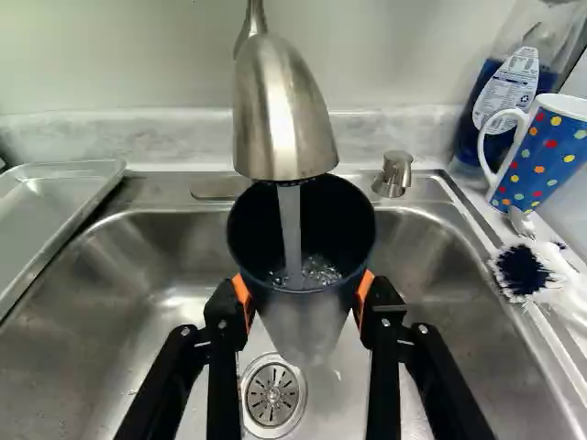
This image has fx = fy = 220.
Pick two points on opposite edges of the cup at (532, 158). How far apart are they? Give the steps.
True span ~ 14.1 cm
Edges: (532, 103), (532, 210)
Span in the image = 210 - 103 = 107 px
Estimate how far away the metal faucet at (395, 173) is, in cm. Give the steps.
True span ~ 6.9 cm
Edges: (386, 196), (404, 152)
Span in the image = sqrt((404 - 386)**2 + (196 - 152)**2) = 48 px
Distance = focal length * true span / span in the image = 220 * 6.9 / 48 = 31.6 cm
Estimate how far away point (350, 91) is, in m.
0.35
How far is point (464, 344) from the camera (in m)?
0.27
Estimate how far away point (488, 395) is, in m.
0.23
